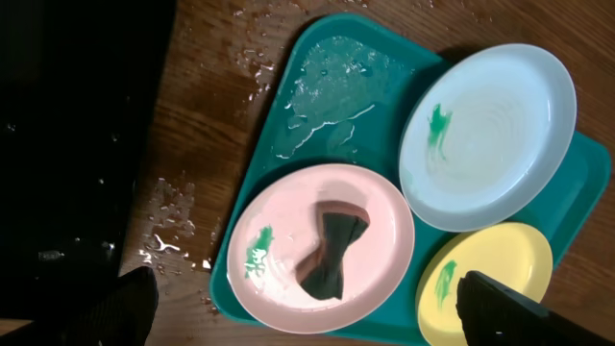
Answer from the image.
Please report the distance between the lens and the turquoise tray. (in inches) Roughly is fine. Just the number.
11
Check whether the width of the plate located at x=274, y=240 is under 3 inches.
no
